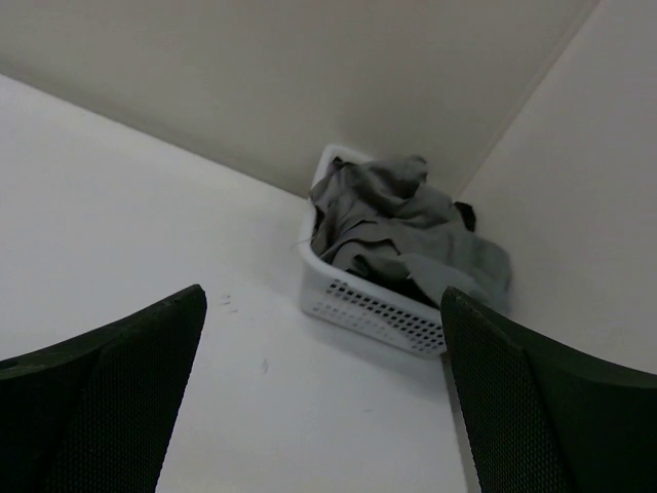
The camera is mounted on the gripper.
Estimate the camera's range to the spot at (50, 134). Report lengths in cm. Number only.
55
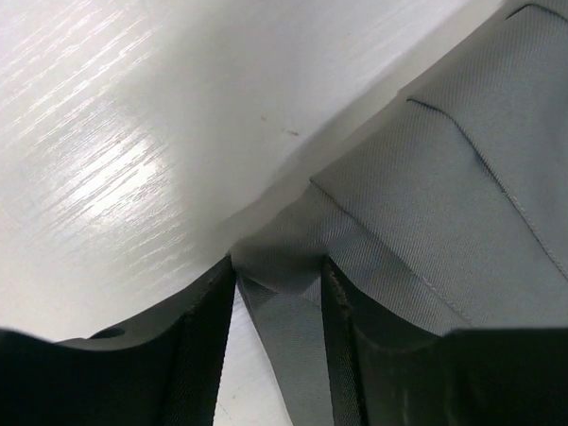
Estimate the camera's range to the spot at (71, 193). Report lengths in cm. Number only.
13
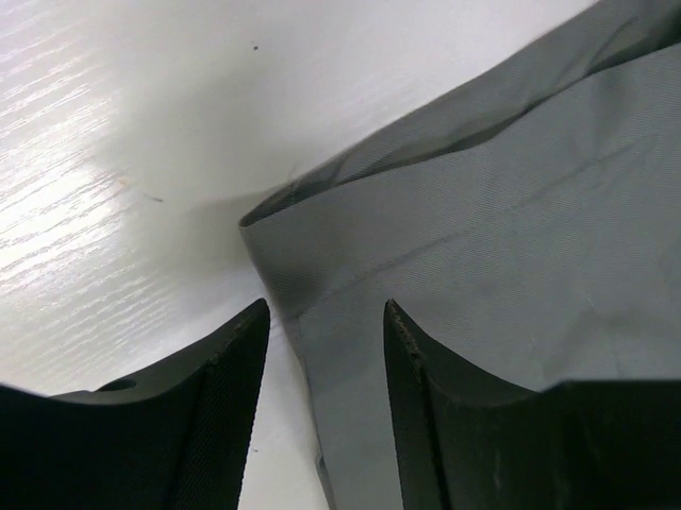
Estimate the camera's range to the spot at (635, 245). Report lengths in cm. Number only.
24
